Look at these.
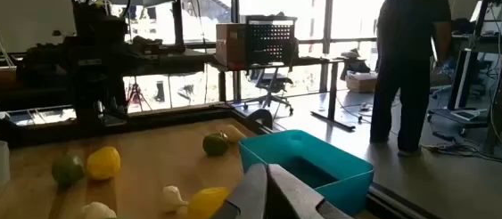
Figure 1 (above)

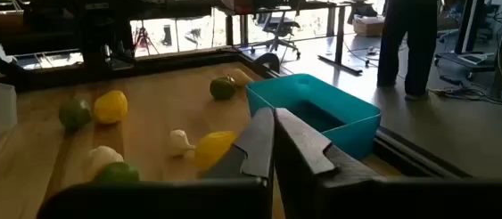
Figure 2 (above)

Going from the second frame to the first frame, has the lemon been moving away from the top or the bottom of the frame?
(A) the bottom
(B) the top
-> B
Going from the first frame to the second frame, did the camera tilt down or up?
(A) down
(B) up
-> A
